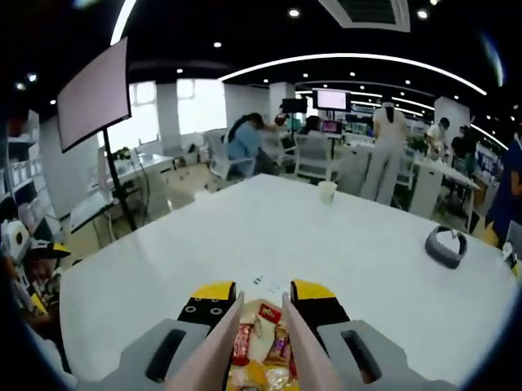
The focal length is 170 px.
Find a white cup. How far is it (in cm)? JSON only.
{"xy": [327, 191], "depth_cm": 63.8}
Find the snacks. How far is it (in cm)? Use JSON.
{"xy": [278, 345], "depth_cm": 20.7}
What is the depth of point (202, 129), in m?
4.551
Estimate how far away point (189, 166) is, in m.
4.316
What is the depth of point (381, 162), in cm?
155.9
